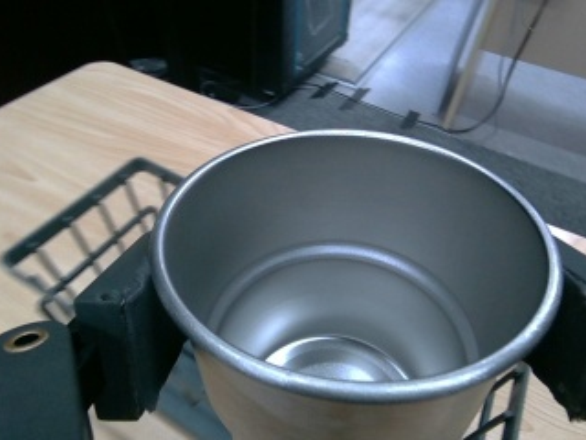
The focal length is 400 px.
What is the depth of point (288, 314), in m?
0.117
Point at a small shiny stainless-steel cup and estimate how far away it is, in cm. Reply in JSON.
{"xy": [356, 264], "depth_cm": 11.4}
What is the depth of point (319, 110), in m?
1.619
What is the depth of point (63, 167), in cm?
37.4
